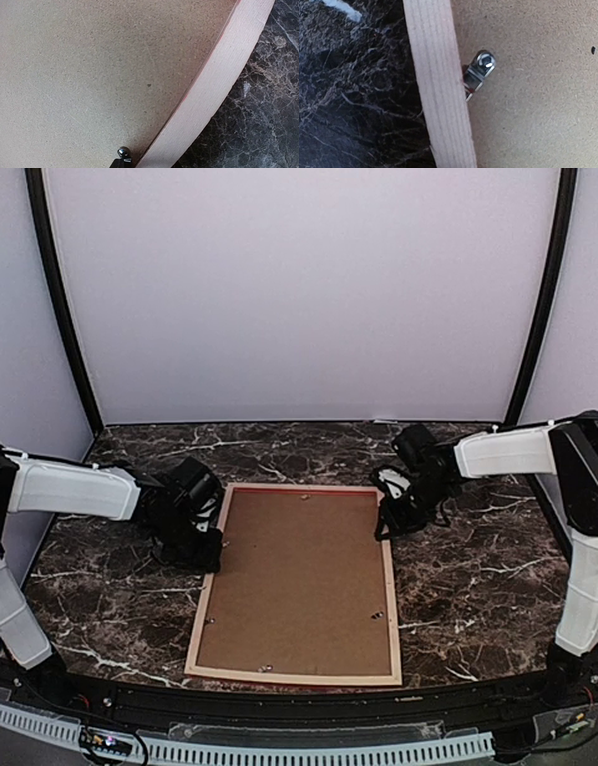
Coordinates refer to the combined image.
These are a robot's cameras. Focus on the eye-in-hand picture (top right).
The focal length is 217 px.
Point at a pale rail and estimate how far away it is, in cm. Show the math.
Location: (435, 53)
Opposite edges: (417, 81), (462, 74)
Size in the image = √((462 − 417)² + (81 − 74)²) = 46 px
Actual size ≈ 1.6 cm
Distance = focal length × actual size / size in the image = 217 × 1.6 / 46 = 7.5 cm
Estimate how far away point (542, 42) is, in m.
0.09
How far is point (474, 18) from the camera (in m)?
0.08
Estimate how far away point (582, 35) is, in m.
0.09
